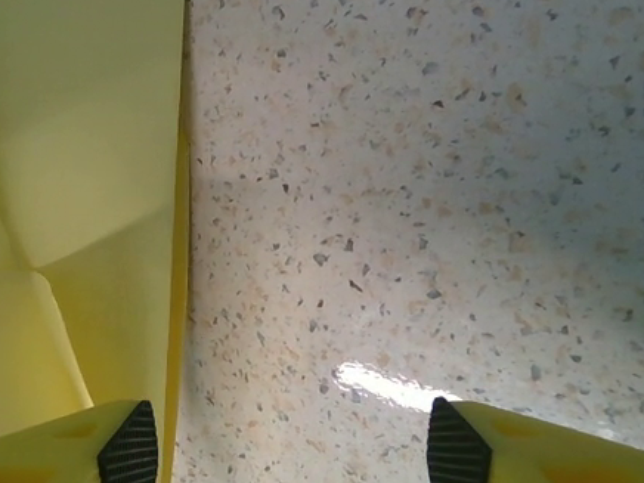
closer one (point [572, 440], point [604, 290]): point [572, 440]
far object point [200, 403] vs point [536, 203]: point [200, 403]
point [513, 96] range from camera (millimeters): 118
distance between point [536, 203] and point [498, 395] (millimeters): 42
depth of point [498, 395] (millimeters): 129
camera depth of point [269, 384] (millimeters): 168
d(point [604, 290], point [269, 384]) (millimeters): 93
